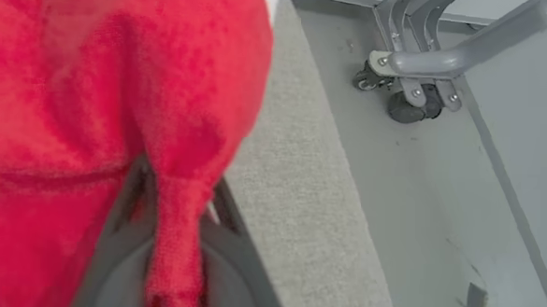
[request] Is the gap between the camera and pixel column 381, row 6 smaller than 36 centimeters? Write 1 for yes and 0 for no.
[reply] 0
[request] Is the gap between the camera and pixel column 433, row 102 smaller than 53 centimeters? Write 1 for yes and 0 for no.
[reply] 0
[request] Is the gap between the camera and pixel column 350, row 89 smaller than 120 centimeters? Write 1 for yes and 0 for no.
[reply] 1
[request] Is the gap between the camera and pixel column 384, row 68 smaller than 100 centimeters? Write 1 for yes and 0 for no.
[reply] 1
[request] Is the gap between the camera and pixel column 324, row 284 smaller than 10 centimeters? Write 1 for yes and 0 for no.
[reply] 0
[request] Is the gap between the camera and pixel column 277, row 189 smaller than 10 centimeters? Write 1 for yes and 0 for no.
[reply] 0
